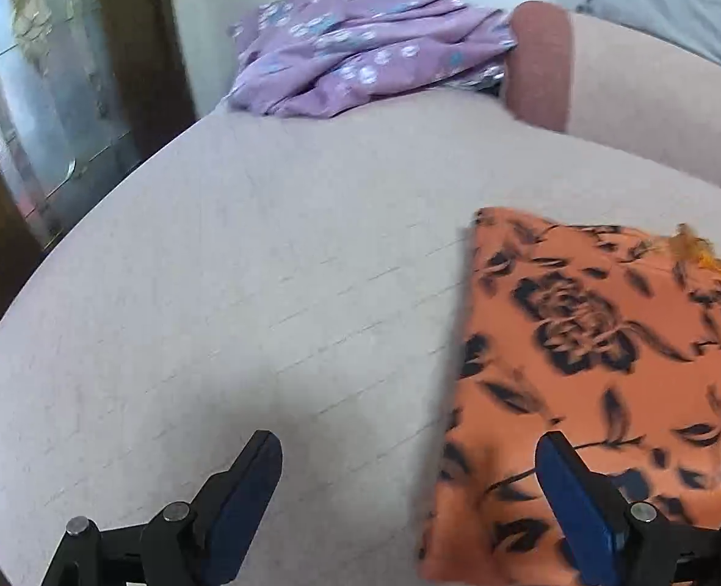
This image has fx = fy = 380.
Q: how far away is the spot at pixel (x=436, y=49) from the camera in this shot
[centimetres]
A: The depth of the spot at pixel (x=436, y=49) is 47.4 centimetres.
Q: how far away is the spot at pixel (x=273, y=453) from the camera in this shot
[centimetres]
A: The depth of the spot at pixel (x=273, y=453) is 10.5 centimetres.
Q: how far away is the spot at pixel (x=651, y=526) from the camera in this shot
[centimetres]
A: The depth of the spot at pixel (x=651, y=526) is 5.1 centimetres.
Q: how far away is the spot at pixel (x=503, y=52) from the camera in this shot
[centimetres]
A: The depth of the spot at pixel (x=503, y=52) is 49.7 centimetres.
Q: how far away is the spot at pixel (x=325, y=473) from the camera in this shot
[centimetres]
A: The depth of the spot at pixel (x=325, y=473) is 15.9 centimetres.
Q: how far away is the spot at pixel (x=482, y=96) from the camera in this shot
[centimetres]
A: The depth of the spot at pixel (x=482, y=96) is 54.1 centimetres.
